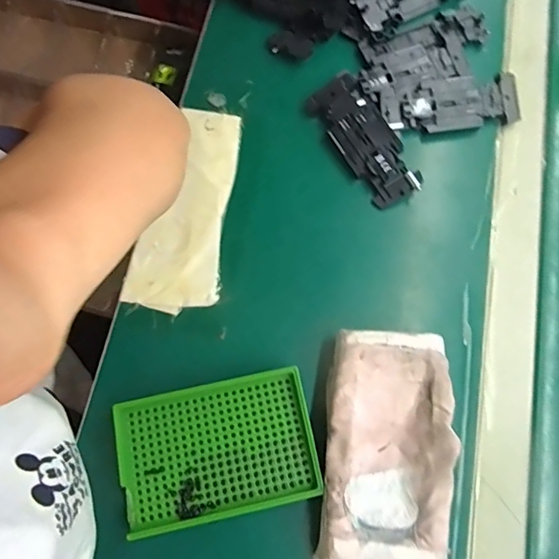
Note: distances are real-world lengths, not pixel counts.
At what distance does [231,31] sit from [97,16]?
385mm

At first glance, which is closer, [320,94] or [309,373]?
[309,373]

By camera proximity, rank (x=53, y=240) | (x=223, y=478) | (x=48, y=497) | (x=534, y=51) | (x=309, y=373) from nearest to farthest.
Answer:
1. (x=53, y=240)
2. (x=48, y=497)
3. (x=223, y=478)
4. (x=309, y=373)
5. (x=534, y=51)

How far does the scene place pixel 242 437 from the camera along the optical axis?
1.121 ft

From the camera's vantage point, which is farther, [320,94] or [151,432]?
[320,94]

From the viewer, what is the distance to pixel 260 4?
0.455 m

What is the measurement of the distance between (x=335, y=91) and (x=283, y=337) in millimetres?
233

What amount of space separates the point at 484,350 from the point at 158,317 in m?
0.267

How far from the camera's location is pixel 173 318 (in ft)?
1.244

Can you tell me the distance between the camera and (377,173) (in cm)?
41.0

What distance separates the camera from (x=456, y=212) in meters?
0.410

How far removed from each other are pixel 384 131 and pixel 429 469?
280mm

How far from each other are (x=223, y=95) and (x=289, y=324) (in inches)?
9.00

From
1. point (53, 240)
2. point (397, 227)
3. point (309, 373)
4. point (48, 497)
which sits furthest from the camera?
point (397, 227)

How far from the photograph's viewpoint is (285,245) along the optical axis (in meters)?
0.399

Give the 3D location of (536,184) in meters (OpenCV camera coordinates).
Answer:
(0.233, -0.086, 0.420)

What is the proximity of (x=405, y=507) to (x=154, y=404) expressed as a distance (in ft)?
0.637

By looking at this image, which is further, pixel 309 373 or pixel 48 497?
pixel 309 373

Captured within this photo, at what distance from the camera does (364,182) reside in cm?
41.6

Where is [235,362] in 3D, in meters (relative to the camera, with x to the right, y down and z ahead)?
(-0.034, 0.066, 0.367)

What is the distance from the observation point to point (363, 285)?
15.19 inches

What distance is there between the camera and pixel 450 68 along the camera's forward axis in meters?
0.442

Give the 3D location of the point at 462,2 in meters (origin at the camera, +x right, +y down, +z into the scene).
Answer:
(0.187, -0.284, 0.474)
